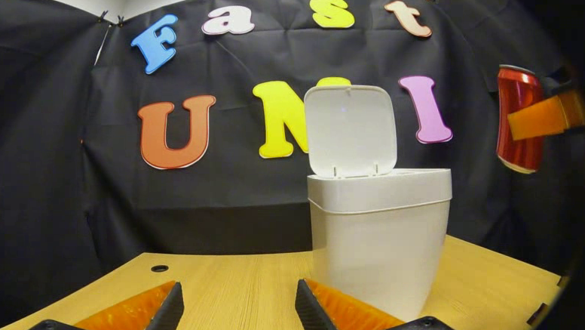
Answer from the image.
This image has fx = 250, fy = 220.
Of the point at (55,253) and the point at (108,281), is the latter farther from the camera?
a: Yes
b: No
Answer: b
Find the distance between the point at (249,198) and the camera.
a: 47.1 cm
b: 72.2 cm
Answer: b
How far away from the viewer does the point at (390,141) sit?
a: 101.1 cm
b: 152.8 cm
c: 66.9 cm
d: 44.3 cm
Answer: d
